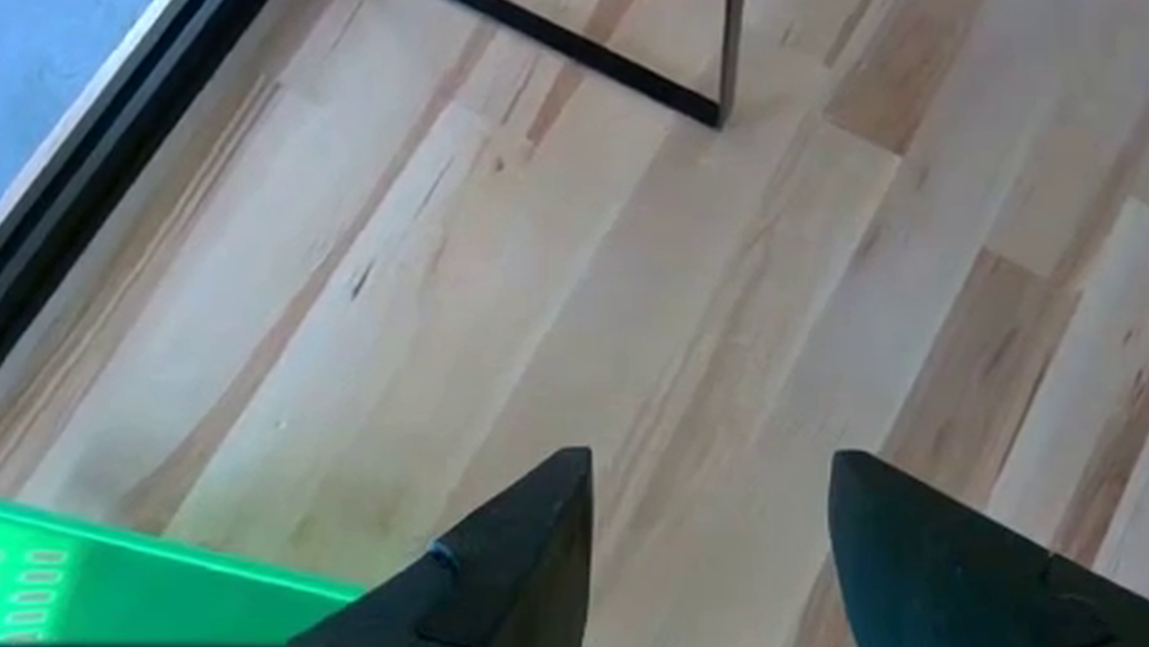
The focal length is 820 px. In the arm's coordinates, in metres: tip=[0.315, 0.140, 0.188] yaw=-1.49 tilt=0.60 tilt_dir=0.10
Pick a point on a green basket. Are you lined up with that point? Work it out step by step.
Green basket: at (26, 575)
Going straight down, the gripper lands at: (692, 533)
Offset right in the picture ≈ -0.235 m
Offset up in the picture ≈ -0.014 m
Picture right, in the arm's axes = (cos(yaw), sin(yaw)) = (cos(-1.49), sin(-1.49)) = (0.081, -0.997)
Picture up, in the arm's axes = (-sin(yaw), cos(yaw)) = (0.997, 0.081)
Move = offset right * picture right + offset up * picture up = -0.235 * (0.081, -0.997) + (-0.014) * (0.997, 0.081) = (-0.033, 0.233) m
Goal = tip + move = (0.315, 0.140) + (-0.033, 0.233) = (0.282, 0.373) m
Distance to move = sqrt((-0.033)^2 + 0.233^2) = 0.235 m
Lined up (within 0.02 m)? 0.235 >= 0.02, so no
